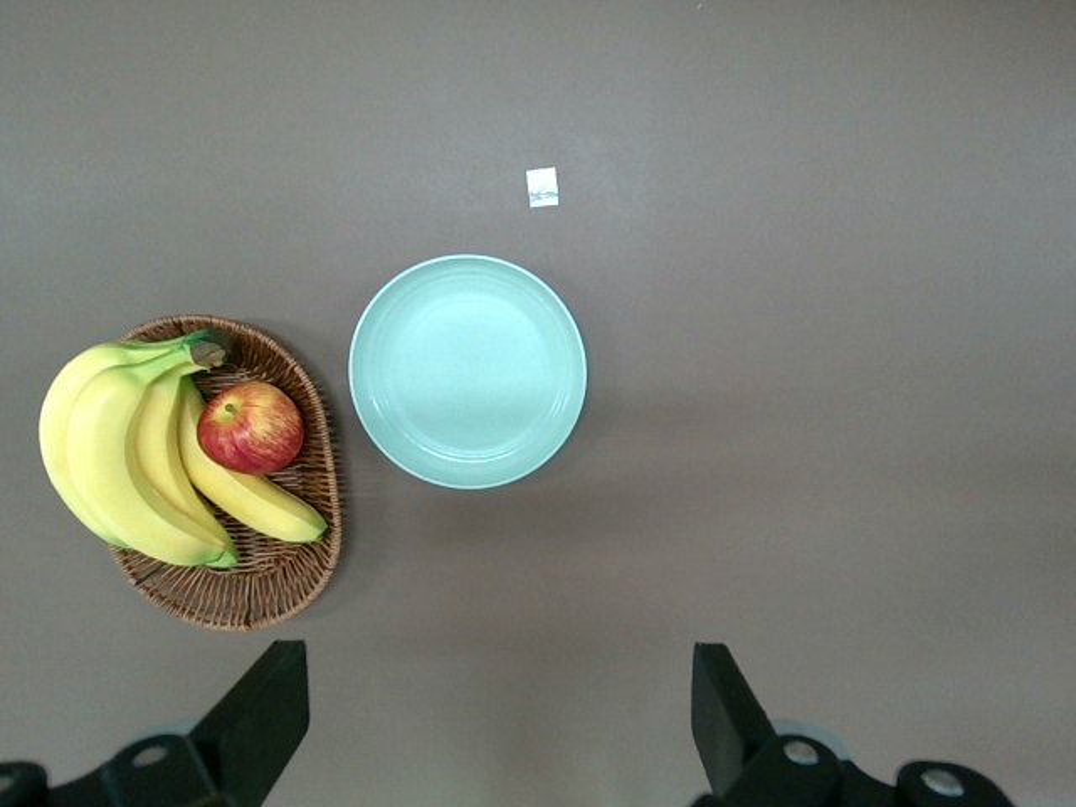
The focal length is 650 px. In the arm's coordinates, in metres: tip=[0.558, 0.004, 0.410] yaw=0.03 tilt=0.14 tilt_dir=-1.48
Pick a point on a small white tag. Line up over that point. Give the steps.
Small white tag: at (542, 187)
Going straight down, the gripper lands at: (526, 373)
Offset right in the image ≈ 0.019 m
Offset up in the image ≈ 0.155 m
Image right, in the arm's axes = (cos(yaw), sin(yaw)) = (cos(0.03), sin(0.03)) = (1.000, 0.030)
Image up, in the arm's axes = (-sin(yaw), cos(yaw)) = (-0.030, 1.000)
Move = offset right × image right + offset up × image up = 0.019 × (1.000, 0.030) + 0.155 × (-0.030, 1.000) = (0.014, 0.156) m
Target = tip + move = (0.558, 0.004) + (0.014, 0.156) = (0.572, 0.160) m
Distance to move = √(0.014² + 0.156²) = 0.157 m
Lined up to begin with (within 0.02 m)? 0.157 ≥ 0.02, so no
